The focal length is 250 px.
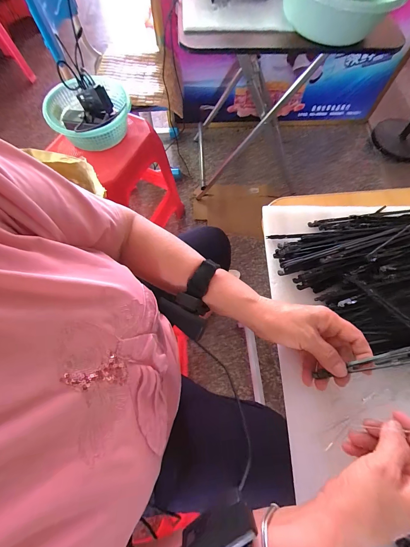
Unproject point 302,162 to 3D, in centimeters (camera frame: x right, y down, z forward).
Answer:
(55.2, -63.0, 143.2)

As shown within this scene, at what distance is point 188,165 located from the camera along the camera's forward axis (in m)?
1.369

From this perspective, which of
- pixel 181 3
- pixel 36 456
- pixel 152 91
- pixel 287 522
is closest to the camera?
pixel 36 456

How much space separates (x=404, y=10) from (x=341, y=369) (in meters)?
1.609

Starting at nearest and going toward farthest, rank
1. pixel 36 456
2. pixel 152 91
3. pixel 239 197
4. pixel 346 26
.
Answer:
pixel 36 456
pixel 346 26
pixel 152 91
pixel 239 197

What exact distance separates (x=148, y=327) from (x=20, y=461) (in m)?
0.131

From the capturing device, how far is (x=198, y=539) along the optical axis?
9.08 inches

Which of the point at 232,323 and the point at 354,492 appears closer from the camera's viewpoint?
the point at 354,492

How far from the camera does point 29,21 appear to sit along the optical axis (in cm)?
170.5

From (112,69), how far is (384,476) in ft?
4.731

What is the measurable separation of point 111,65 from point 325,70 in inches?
38.21

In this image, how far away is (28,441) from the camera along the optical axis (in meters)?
0.161

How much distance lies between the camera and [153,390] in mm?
245

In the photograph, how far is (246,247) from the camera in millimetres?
1205

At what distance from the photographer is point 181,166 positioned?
131.9cm

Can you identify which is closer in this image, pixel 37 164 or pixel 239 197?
pixel 37 164

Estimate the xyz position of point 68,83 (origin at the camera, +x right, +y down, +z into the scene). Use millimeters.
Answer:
(-405, -564, 751)

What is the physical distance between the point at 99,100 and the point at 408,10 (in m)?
1.349

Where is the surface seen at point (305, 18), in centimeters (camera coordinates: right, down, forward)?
(24.9, -62.8, 62.4)

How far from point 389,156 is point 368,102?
309mm

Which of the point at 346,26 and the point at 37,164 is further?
the point at 346,26

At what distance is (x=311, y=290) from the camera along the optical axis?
351mm

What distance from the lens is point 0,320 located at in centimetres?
16.1
